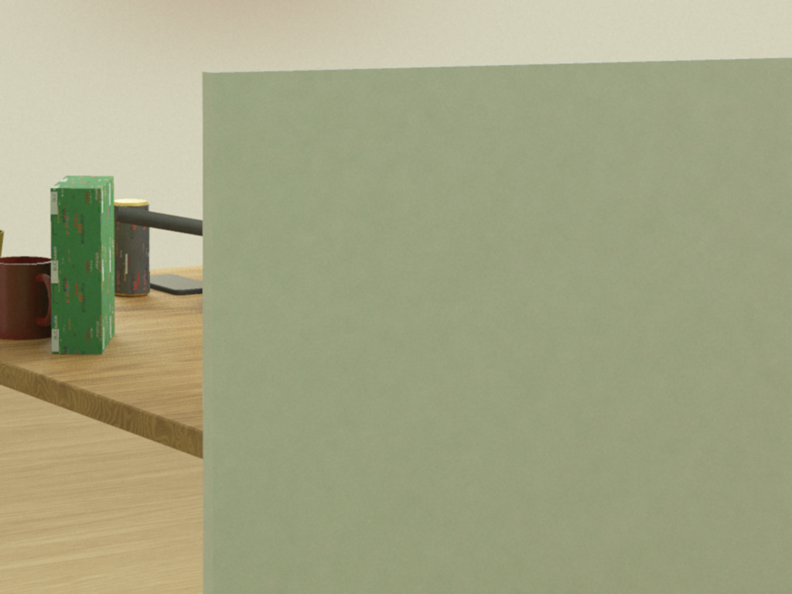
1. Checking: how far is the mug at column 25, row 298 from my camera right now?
2.97 m
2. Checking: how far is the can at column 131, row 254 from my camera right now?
3.33 m
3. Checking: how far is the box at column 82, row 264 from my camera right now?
2.87 m
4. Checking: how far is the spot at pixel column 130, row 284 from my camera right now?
3.34 m
